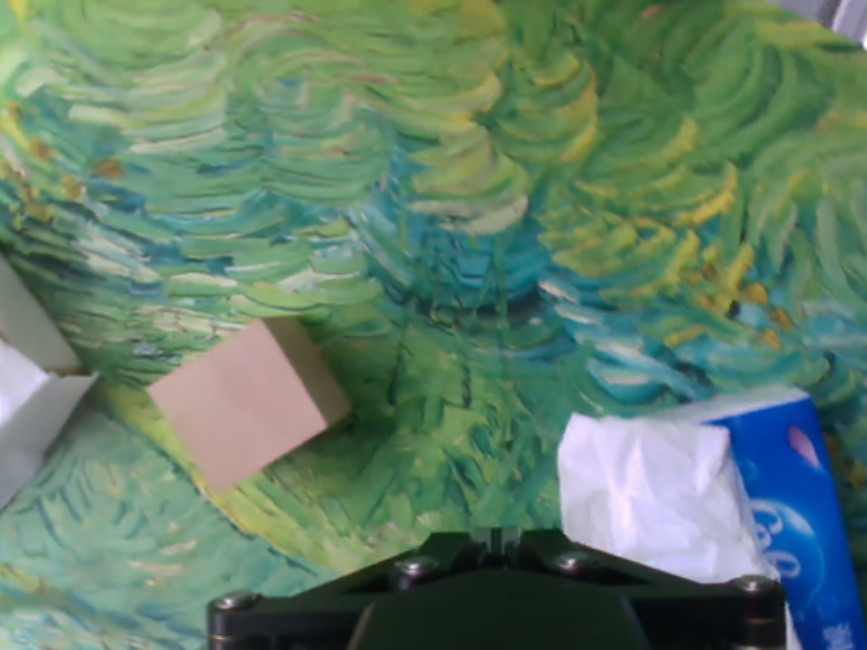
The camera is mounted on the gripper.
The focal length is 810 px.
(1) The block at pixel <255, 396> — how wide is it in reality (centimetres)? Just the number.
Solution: 7.6
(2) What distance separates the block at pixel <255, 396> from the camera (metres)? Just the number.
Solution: 0.369
